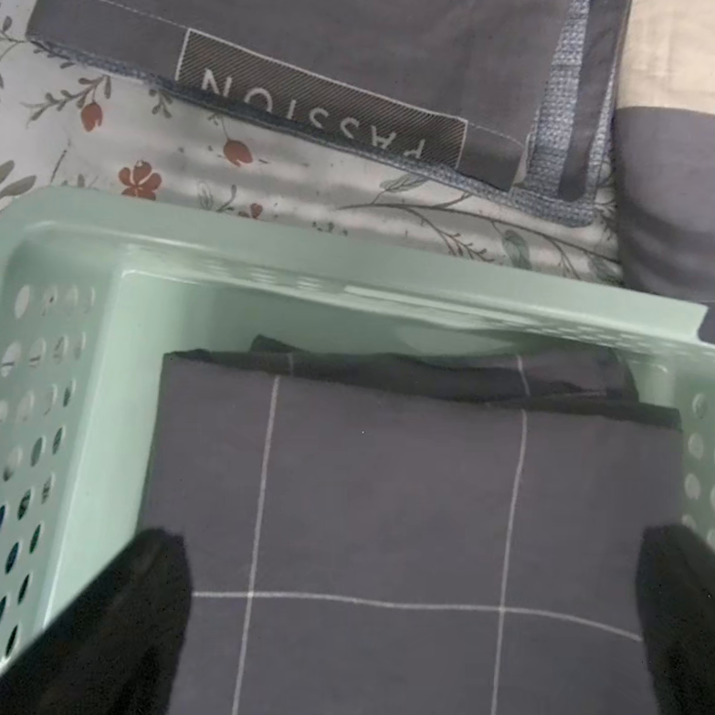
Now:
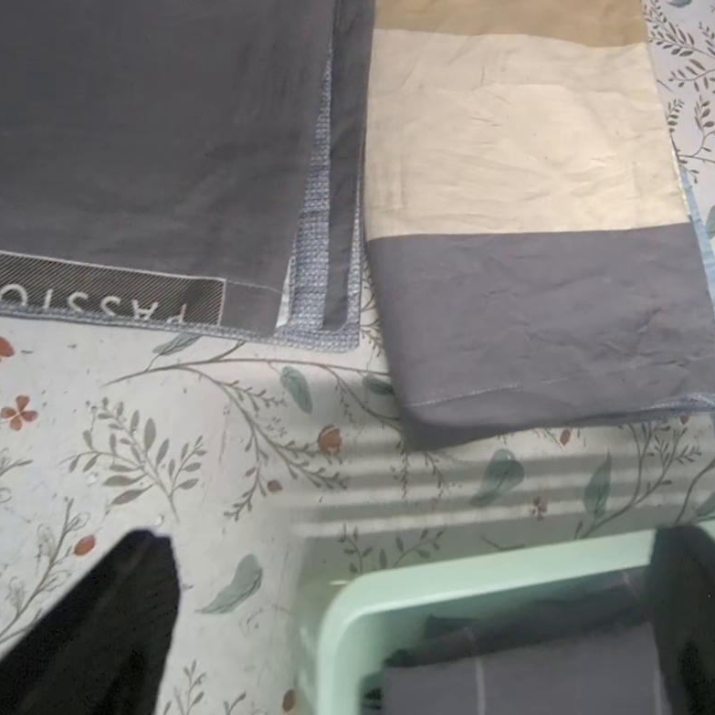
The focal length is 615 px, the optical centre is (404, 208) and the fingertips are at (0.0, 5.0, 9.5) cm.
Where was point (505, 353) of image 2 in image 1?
out of view
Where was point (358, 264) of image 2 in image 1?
[604, 133]
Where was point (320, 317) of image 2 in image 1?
[556, 183]
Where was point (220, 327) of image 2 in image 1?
[451, 173]
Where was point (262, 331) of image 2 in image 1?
[494, 187]
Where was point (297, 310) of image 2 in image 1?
[533, 171]
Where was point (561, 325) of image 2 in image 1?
out of view
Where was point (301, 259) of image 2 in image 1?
[544, 116]
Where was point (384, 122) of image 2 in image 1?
out of view
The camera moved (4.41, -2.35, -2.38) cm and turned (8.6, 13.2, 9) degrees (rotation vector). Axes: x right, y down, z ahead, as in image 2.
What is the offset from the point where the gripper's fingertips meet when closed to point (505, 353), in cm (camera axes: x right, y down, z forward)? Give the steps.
In image 1: out of view, so can't triangulate
Depth by eye ≈ 30.4 cm
Right of the camera ≈ 5.0 cm
Down from the camera ≈ 6.7 cm
From the fingertips = (right, down, depth) − fingertips = (5.0, 6.7, 30.4) − (0.0, 5.0, 9.5) = (5.0, 1.7, 20.9) cm
If I closed now, would that point be between the fingertips? no
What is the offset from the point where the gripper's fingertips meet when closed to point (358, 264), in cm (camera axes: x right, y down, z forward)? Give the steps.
In image 1: (604, 133)
Lens distortion: small
With the camera's turn undone = (604, 133) rotated by (-8.6, -13.2, -9) degrees = (449, 209)
Parallax in x = 449 − 358 = 91 px
Pixels from centre = 449 − 404 = 45 px
Depth = (focal length × move right − pixels from centre × move ahead) ÷ parallax = (615 × 4.41 − 45 × (-2.38)) ÷ 91 = (2712.15 − (-107.1)) ÷ 91 = 2819.25 ÷ 91 = 31.0 cm
Right of the camera ≈ -2.3 cm
Down from the camera ≈ 2.6 cm
From the fingertips = (right, down, depth) − fingertips = (-2.3, 2.6, 31.0) − (0.0, 5.0, 9.5) = (-2.3, -2.4, 21.5) cm
If I closed now, would that point be between the fingertips? no
